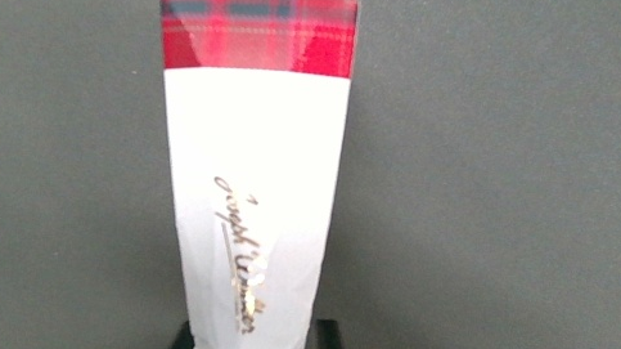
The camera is 205 mm above the tabletop.
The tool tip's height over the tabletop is 52 mm.
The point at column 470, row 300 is 0 mm above the tabletop.
